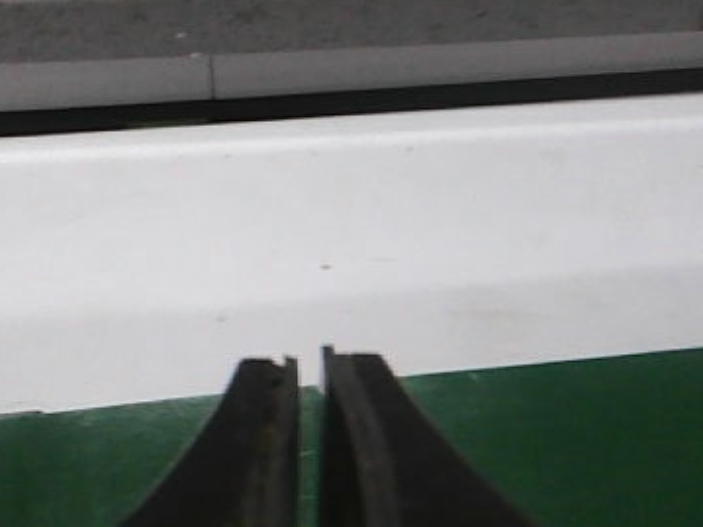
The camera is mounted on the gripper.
Seen from the camera, pixel x=249, y=285 lies at a depth of 0.452 m.
In the real scene, pixel x=104, y=345 and pixel x=324, y=65 are separated by 0.178 m, point to point.
The distance separating pixel x=351, y=412 and pixel x=468, y=430 is roughly 0.256 m.
The camera sees pixel x=324, y=65 at a depth of 0.487 m.
The distance from the camera to pixel x=351, y=412 is 0.103 m.
The camera sees pixel x=104, y=345 at a depth of 0.430 m.
In this image, the depth of pixel x=492, y=453 is roughly 0.348 m.
